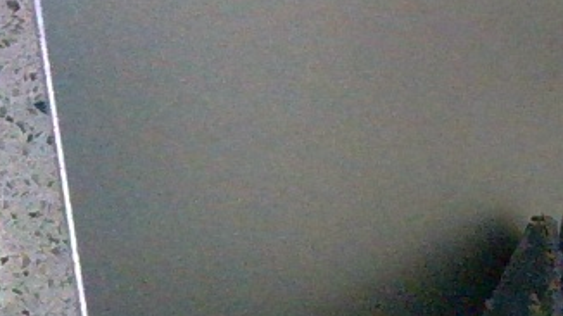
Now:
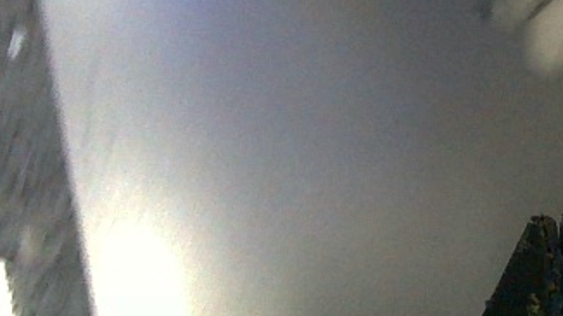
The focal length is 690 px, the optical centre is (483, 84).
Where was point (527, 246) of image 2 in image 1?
on the gripper
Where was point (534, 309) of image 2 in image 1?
on the gripper
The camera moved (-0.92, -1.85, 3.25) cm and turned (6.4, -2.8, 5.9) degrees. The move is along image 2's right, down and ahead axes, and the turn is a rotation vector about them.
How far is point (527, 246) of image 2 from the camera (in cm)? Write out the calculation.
In image 1: it moves with the camera, so can't triangulate
Estimated depth: about 8.9 cm
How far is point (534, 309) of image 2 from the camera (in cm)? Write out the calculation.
In image 1: it moves with the camera, so can't triangulate
Estimated depth: about 7.7 cm
